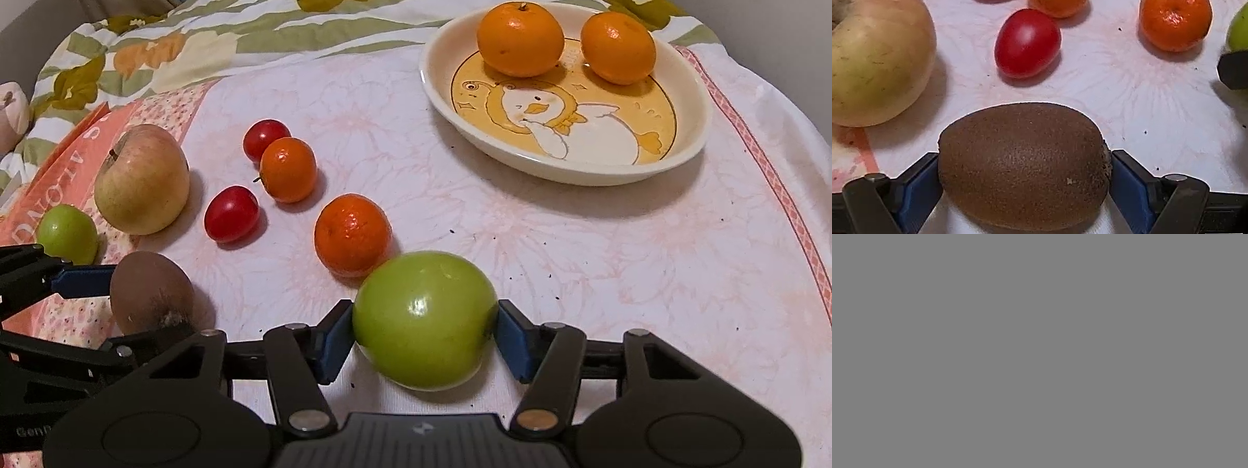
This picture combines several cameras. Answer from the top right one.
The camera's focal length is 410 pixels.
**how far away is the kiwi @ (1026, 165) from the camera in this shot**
Around 12.9 centimeters

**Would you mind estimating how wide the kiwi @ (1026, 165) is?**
Around 6.0 centimeters

